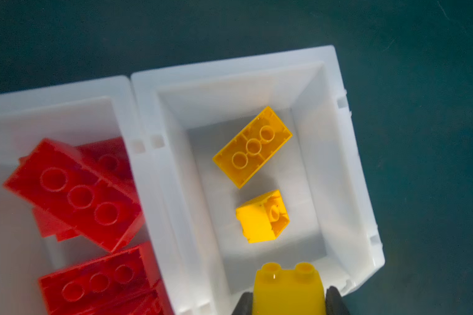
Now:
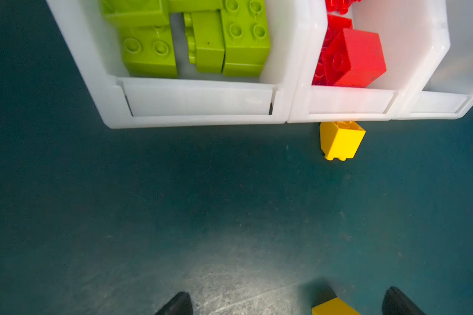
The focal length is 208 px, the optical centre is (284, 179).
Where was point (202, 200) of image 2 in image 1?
out of view
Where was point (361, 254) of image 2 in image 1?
out of view
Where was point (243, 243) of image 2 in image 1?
out of view
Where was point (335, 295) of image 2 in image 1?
out of view
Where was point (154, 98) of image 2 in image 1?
out of view
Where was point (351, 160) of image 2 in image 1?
out of view
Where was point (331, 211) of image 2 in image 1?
out of view
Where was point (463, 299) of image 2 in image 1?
out of view
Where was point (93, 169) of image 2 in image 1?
out of view
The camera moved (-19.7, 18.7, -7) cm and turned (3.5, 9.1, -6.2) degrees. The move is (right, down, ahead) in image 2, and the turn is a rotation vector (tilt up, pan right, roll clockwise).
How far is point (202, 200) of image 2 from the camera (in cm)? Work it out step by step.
In image 1: out of view, so can't triangulate
Estimated depth ≈ 16.9 cm
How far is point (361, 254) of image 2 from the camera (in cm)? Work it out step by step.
In image 1: out of view, so can't triangulate
Estimated depth ≈ 22.9 cm
